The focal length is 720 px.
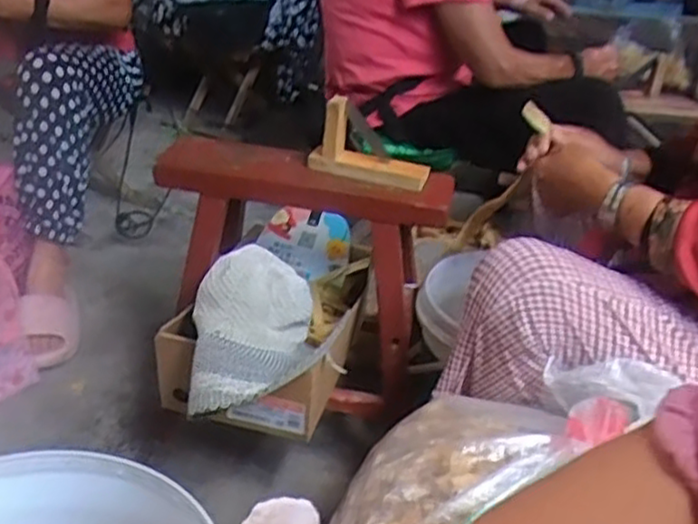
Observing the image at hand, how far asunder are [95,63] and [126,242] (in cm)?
49.5

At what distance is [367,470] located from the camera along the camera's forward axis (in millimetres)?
744

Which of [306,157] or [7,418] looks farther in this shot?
[7,418]

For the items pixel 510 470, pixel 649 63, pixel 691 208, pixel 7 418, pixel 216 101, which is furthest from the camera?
pixel 216 101

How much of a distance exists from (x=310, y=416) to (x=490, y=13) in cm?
75.1

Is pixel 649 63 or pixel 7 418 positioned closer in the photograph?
pixel 7 418

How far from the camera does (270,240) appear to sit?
1199 millimetres

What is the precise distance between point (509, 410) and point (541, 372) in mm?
55

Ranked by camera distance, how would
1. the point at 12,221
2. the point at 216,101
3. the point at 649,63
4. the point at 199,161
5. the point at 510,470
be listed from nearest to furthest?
the point at 510,470, the point at 199,161, the point at 12,221, the point at 649,63, the point at 216,101

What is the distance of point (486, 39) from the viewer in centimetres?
125.9

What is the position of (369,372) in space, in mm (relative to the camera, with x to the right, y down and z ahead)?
(35, 192, 1251)

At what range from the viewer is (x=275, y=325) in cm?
88.6

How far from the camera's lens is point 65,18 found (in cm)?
141.3

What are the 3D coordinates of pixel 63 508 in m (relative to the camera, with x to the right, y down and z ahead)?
(-0.244, 0.210, 0.613)

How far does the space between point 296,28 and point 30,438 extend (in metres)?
1.56

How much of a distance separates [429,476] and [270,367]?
0.783 ft

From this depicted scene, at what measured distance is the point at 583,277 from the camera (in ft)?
2.49

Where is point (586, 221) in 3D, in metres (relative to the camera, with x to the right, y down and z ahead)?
(0.362, -0.061, 1.094)

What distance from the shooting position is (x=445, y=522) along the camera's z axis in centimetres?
63.9

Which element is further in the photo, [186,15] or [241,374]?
[186,15]

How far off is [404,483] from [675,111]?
4.368ft

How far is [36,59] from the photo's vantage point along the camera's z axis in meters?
1.20

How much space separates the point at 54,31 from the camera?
52.53 inches
